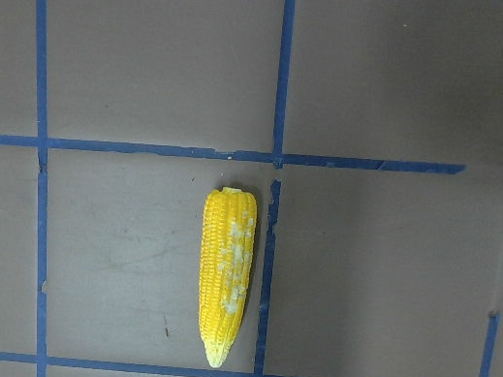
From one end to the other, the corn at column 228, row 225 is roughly 186 mm.
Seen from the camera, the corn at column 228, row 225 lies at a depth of 421 mm.
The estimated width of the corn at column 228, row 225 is 47 mm.
